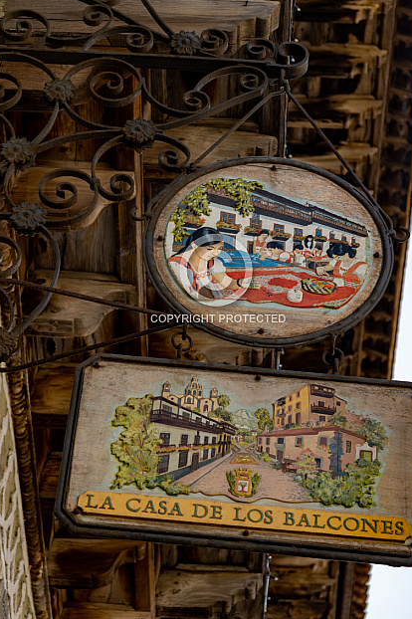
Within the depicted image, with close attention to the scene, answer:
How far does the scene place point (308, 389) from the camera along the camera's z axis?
337 centimetres

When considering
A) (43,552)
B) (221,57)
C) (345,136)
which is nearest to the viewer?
(221,57)

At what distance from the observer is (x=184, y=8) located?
4170mm

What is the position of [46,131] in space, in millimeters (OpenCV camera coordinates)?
(-490, -545, 3357)

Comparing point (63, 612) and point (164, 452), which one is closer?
point (164, 452)

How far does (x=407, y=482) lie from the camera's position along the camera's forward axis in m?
3.26

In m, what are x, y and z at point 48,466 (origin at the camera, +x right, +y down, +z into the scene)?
(-0.85, 0.85, 5.97)

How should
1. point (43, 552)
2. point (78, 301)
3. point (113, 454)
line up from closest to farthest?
point (113, 454), point (78, 301), point (43, 552)

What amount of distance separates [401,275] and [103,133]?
19.4 ft

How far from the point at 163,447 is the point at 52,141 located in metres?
0.99

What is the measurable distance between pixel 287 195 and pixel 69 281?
1562 millimetres

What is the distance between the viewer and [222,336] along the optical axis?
10.6ft

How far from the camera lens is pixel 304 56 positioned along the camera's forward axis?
381cm

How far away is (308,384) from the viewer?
11.1 feet

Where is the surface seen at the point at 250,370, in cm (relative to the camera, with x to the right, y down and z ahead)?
(14, 19, 337)

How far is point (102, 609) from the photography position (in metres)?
6.67

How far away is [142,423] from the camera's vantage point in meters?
3.28

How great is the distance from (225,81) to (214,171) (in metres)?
1.11

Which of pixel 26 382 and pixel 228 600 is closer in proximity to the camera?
pixel 26 382

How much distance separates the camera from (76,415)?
327 centimetres

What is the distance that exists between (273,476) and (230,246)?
742 millimetres

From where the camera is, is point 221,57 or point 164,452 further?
point 221,57

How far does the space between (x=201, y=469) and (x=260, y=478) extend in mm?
175
